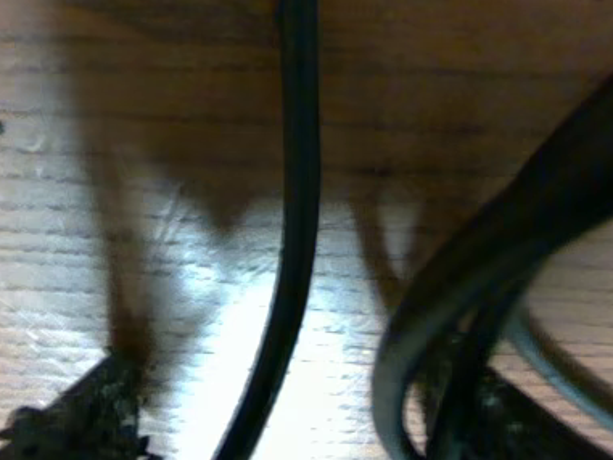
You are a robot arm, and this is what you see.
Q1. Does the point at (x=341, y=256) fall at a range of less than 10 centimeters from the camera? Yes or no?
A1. yes

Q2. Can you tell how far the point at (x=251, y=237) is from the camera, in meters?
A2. I'd say 0.083 meters.

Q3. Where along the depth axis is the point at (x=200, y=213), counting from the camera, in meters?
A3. It's 0.080 meters away.

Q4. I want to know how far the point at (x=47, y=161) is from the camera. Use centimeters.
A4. Roughly 7.4 centimeters from the viewpoint.

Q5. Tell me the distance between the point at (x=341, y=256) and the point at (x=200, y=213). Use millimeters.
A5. The distance is about 24 millimeters.

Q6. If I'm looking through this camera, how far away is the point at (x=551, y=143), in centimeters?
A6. Somewhere near 7.8 centimeters.

